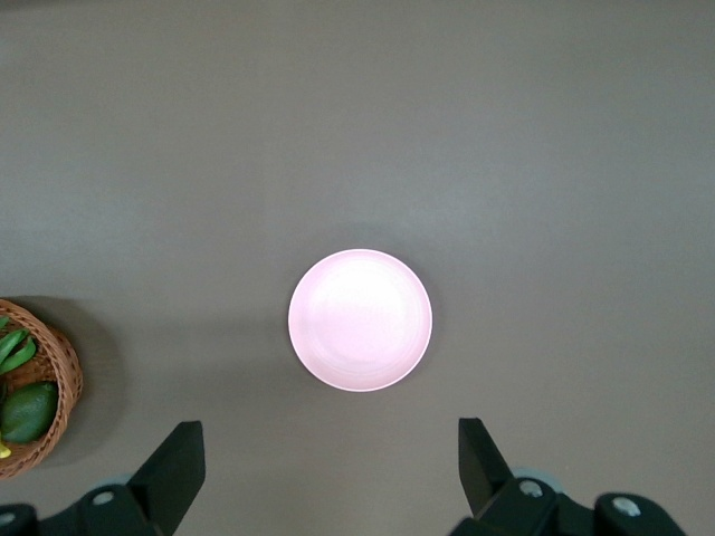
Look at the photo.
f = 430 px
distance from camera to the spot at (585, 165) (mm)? 606 mm
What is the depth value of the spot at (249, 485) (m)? 0.625 m
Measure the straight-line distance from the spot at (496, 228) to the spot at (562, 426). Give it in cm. 30.0 cm
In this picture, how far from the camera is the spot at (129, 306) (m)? 0.620 m
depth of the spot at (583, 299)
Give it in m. 0.611 m
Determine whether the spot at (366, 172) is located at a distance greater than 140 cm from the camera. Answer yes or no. no
